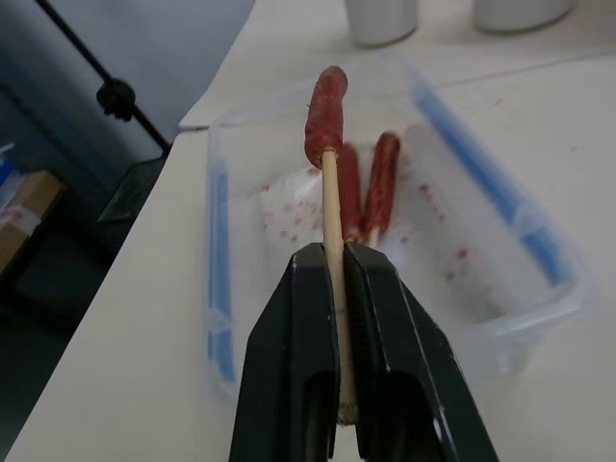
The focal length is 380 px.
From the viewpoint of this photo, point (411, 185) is 10.5 inches away.
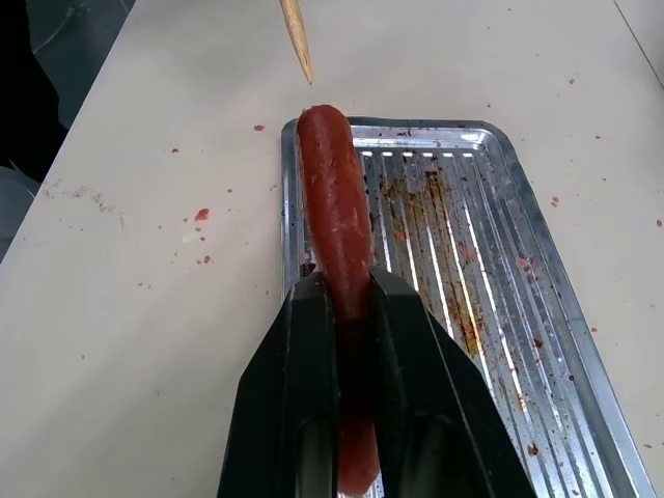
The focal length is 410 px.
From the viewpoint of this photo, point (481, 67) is 12.3 inches away.
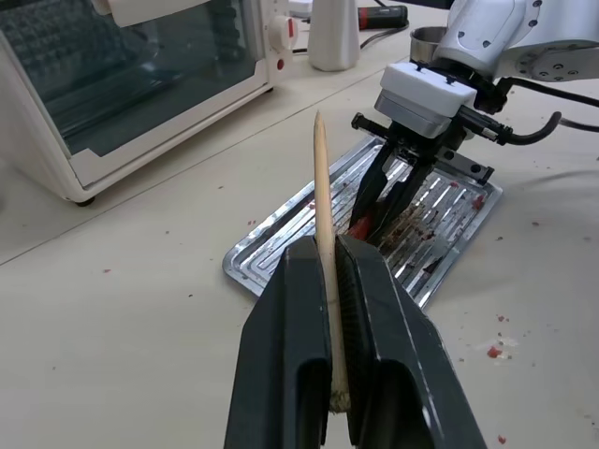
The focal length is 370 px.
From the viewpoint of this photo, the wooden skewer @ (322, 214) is 4.2 inches away.
